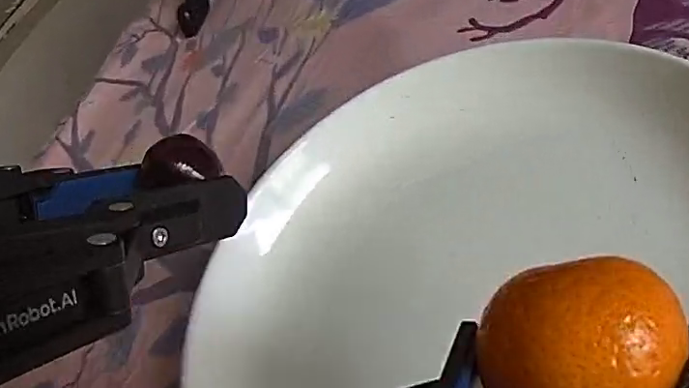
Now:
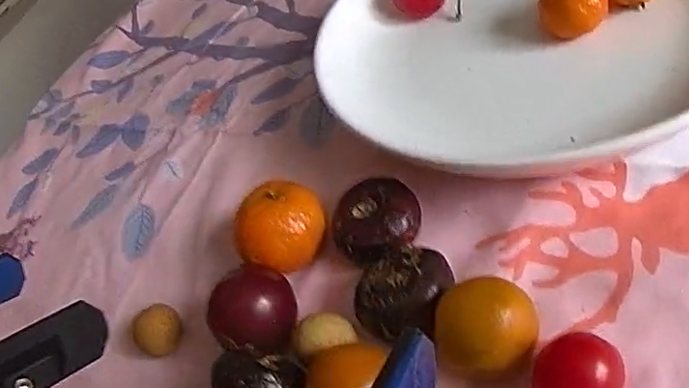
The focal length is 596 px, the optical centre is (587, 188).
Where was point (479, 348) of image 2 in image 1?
out of view
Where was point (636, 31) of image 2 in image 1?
hidden
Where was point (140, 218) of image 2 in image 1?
out of view
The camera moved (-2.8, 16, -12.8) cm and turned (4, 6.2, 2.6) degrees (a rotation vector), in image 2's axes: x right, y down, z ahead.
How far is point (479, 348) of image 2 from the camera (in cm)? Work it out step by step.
Match in image 1: out of view, so can't triangulate
Estimated depth ≈ 19.1 cm
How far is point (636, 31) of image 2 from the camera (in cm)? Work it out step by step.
Match in image 1: hidden, so can't triangulate
Estimated depth ≈ 32.0 cm
